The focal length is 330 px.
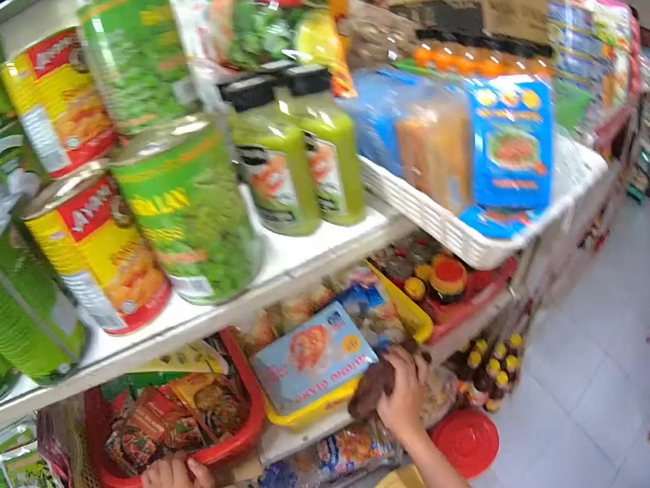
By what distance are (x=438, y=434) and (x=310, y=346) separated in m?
0.926

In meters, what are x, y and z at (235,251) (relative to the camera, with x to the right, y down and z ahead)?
(-0.059, 0.005, 0.212)

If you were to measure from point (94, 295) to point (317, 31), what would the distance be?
1.078 feet

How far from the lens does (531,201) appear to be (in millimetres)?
221

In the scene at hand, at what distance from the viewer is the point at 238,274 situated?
21.9 centimetres

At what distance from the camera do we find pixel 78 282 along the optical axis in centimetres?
17.0

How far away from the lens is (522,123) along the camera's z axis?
0.680ft

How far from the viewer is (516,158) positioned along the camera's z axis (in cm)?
21.6

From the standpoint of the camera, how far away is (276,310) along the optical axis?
1.831 feet

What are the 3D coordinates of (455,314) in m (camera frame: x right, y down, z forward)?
(0.236, 0.122, 0.546)

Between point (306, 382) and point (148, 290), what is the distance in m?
0.327

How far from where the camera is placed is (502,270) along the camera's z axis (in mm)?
638

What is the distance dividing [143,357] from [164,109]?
18.5 centimetres

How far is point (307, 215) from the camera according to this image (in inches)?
10.21

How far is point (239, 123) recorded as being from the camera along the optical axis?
0.221 metres

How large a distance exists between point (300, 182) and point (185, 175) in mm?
94

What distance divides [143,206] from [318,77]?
149mm

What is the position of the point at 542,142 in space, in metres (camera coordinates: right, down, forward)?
(0.171, -0.078, 0.205)
